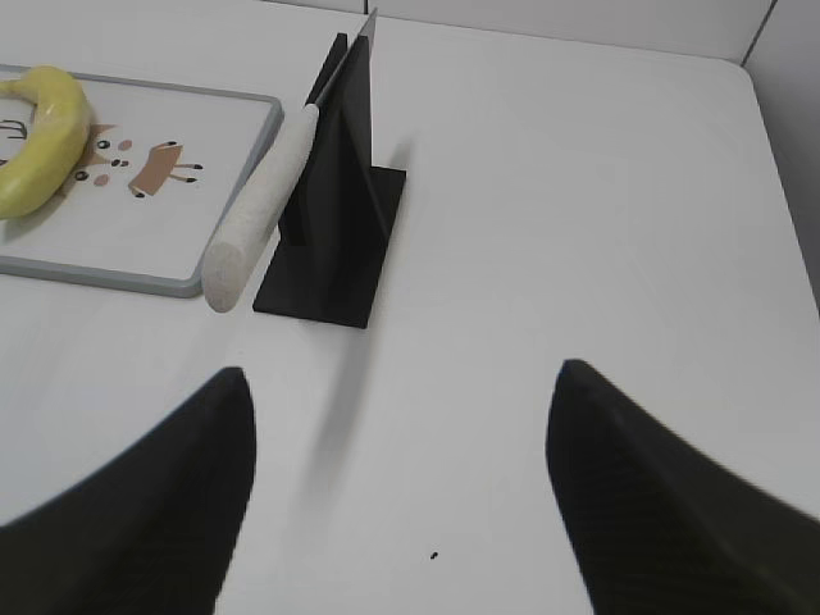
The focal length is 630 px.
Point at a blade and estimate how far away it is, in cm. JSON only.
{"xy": [368, 31], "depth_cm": 44.9}
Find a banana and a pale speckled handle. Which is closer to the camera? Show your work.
Banana: at (32, 176), depth ≈ 44.4 cm
Pale speckled handle: at (240, 240), depth ≈ 26.1 cm
Compare the depths: 26.1 < 44.4
Closer to the camera: pale speckled handle
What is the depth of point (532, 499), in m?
0.352
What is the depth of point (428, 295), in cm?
43.7
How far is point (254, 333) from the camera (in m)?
0.411
